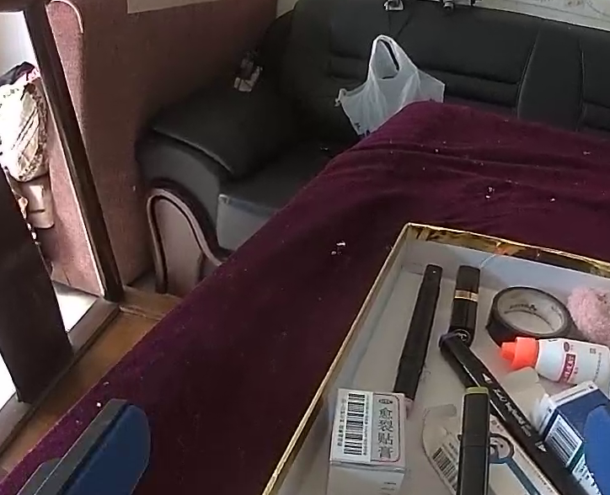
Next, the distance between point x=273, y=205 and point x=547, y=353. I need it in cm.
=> Best guess: 98.7 centimetres.
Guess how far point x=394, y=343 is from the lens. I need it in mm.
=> I'd estimate 311 millimetres.
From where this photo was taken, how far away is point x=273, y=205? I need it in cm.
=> It's about 122.2 centimetres away.
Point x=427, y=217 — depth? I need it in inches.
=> 18.0 inches or so.
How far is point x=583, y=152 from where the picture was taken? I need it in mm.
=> Close to 618 millimetres.
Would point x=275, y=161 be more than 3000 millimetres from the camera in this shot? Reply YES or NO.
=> NO
